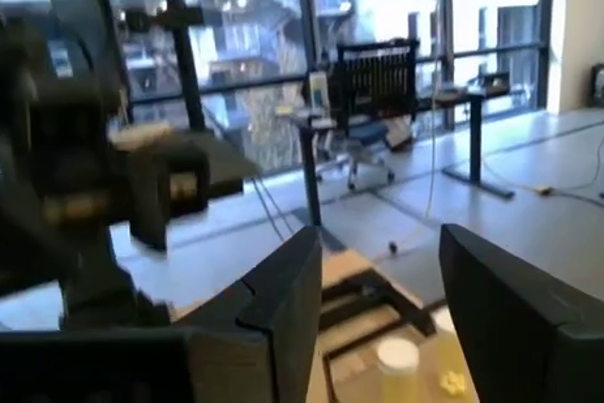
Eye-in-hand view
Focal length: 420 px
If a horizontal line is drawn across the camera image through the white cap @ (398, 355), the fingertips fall above it.
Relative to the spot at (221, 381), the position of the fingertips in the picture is higher.
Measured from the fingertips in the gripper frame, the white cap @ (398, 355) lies 0.022 m to the right, 0.154 m down and 0.117 m forward.
